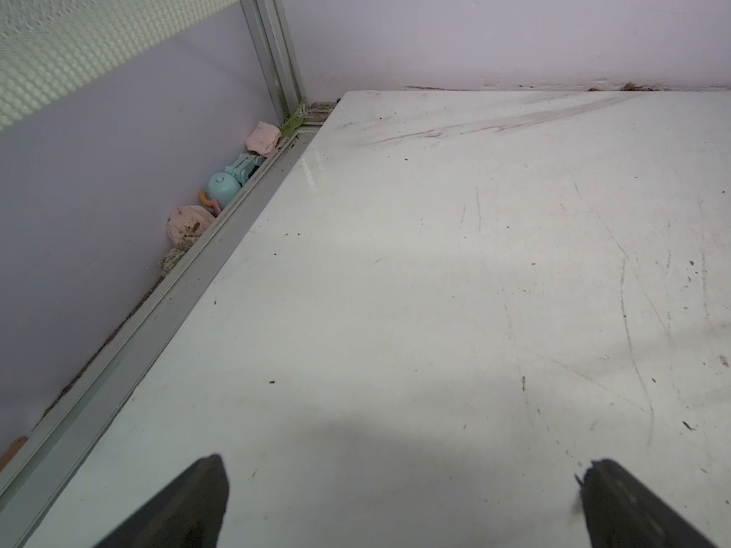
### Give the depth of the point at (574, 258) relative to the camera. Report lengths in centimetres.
21.6 centimetres

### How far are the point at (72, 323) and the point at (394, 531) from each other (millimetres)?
263 millimetres

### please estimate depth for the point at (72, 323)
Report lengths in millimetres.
288 millimetres

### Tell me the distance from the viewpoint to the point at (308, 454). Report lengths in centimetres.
17.7 centimetres

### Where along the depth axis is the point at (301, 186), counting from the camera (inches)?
12.7 inches

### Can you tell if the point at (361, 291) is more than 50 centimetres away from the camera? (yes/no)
No

